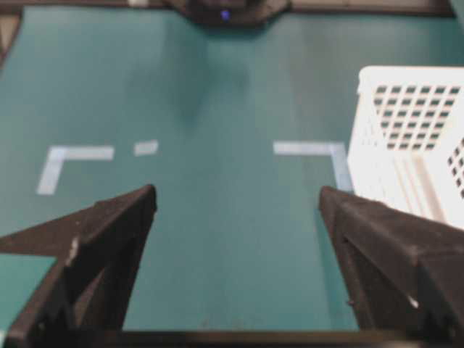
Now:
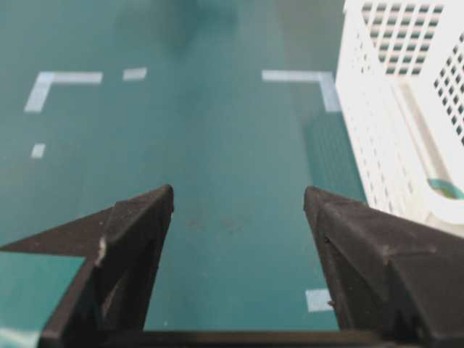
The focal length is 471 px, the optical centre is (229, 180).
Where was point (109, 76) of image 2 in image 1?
[121, 150]
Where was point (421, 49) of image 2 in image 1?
[436, 126]
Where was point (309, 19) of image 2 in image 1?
[321, 81]
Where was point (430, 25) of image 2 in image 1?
[445, 104]
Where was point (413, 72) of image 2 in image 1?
[427, 147]
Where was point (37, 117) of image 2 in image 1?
[48, 198]
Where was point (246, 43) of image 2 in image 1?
[257, 110]
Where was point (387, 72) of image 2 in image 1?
[400, 147]
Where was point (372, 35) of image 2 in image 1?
[385, 114]
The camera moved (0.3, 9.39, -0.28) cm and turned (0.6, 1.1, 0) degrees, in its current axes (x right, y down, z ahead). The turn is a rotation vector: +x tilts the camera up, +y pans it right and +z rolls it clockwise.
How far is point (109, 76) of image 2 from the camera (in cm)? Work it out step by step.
Match in image 1: (121, 150)
Lens distortion: small
Without the rotation = (121, 150) rotated by (-0.6, -1.1, 0) degrees = (112, 155)
Parallax in y = 155 - 76 = 79 px
Pixels from centre = 155 - 180 = -25 px
Depth = (focal length * move down - pixels from centre * move ahead) / parallax = (471 * 9.39 - (-25) * (-0.28)) / 79 = (4422.69 - 7) / 79 = 4415.69 / 79 = 55.9 cm
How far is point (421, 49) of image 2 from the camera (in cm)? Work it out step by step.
Match in image 1: (436, 126)
Lens distortion: small
Without the rotation = (436, 126) rotated by (-0.6, -1.1, 0) degrees = (425, 131)
Parallax in y = 131 - 49 = 82 px
Pixels from centre = 131 - 180 = -49 px
Depth = (focal length * move down - pixels from centre * move ahead) / parallax = (471 * 9.39 - (-49) * (-0.28)) / 82 = (4422.69 - 13.72) / 82 = 4408.97 / 82 = 53.8 cm
